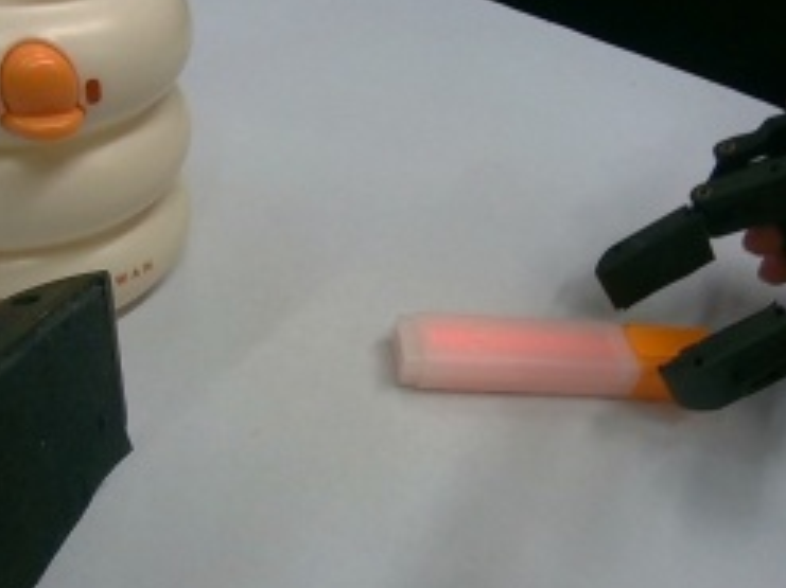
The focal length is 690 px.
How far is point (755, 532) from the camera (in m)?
0.206
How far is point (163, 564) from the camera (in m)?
0.166
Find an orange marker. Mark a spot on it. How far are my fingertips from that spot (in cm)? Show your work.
Where the fingertips would meet: at (453, 320), depth: about 11.4 cm
Orange marker: at (463, 354), depth: about 22.1 cm
Ahead = object depth - fingertip depth = 22.1 - 11.4 = 10.7 cm
Right of the fingertips: about 1.2 cm
Down from the fingertips: about 1.8 cm
Total distance = sqrt(ahead^2 + right^2 + down^2) = sqrt(10.7^2 + 1.2^2 + 1.8^2) = 10.9 cm
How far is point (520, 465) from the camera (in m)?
0.209
